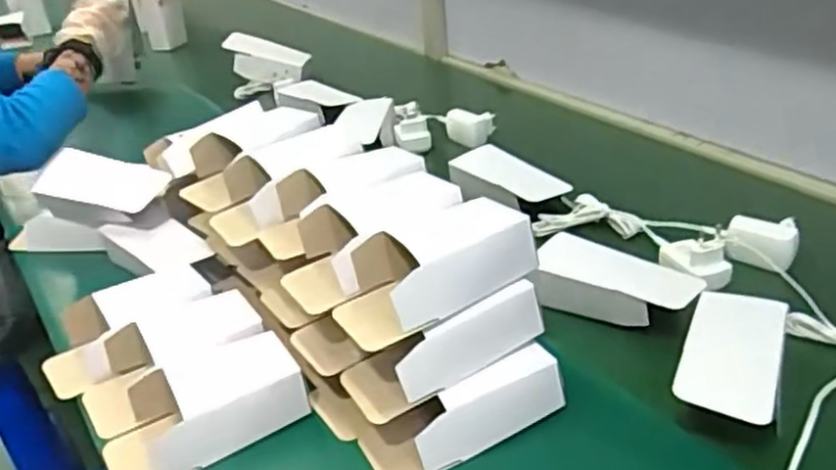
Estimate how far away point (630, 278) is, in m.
0.644
